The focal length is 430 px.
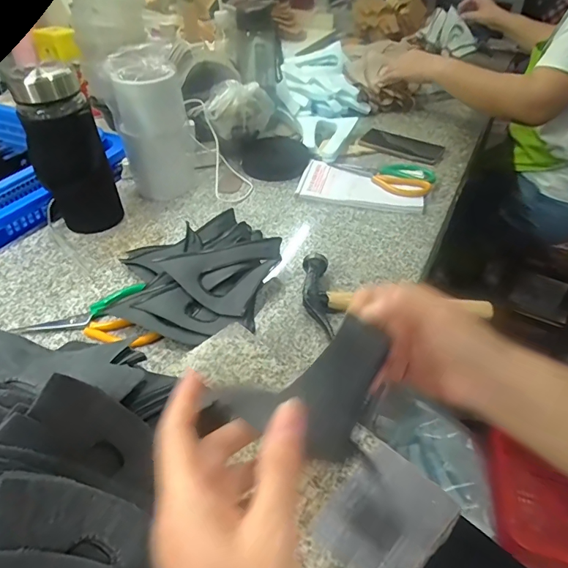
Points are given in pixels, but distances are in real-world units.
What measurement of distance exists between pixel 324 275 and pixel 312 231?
0.327 feet

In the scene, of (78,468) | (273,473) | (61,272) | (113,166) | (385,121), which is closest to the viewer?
(273,473)

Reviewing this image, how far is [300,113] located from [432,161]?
31.2 centimetres

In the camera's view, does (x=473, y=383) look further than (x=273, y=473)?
Yes

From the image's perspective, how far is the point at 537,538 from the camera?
2.948 feet

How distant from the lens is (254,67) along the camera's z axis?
3.111ft

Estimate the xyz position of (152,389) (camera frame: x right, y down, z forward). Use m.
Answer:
(-0.110, 0.088, 0.357)

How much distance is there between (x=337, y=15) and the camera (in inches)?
59.22

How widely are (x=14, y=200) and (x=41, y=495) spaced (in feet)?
1.88

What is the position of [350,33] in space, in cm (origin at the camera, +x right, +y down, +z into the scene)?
(23.4, -88.5, 151.8)

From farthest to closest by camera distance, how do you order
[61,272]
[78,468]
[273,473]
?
[61,272] > [78,468] > [273,473]

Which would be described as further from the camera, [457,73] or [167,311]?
[457,73]

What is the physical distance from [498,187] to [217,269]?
2.703ft

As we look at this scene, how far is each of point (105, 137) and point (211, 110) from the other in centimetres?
23.4

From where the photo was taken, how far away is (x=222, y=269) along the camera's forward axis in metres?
0.58

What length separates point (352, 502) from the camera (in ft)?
1.10

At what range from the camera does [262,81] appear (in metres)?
0.96

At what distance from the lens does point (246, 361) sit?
436 mm

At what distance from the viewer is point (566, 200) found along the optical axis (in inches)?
39.49

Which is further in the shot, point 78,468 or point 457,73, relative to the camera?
point 457,73

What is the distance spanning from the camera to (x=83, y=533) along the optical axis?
0.878ft

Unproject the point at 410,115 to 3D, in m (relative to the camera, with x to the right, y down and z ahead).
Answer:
(0.296, -0.396, 1.006)

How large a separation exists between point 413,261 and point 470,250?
954 mm
